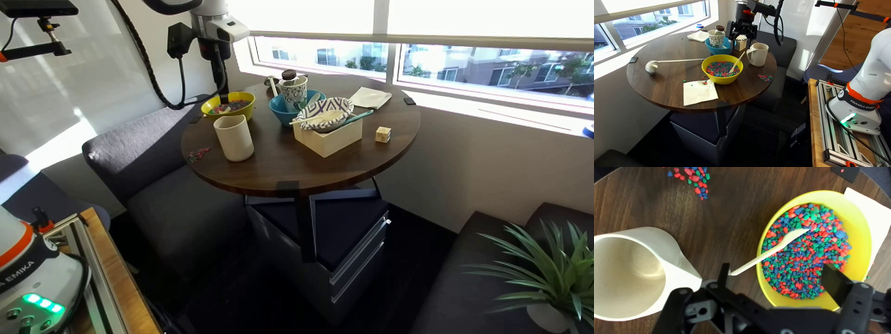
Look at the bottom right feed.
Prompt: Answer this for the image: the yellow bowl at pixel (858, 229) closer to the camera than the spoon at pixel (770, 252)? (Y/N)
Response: N.

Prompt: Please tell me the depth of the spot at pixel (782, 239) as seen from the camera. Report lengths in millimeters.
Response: 245 millimeters.

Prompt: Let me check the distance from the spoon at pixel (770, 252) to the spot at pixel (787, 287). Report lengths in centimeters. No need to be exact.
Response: 8 centimeters.

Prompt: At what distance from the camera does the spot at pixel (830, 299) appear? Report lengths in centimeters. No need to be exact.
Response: 27 centimeters.

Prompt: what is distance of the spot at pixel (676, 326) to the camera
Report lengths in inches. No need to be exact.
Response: 3 inches.

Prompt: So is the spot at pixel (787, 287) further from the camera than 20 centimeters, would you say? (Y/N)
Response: Y.

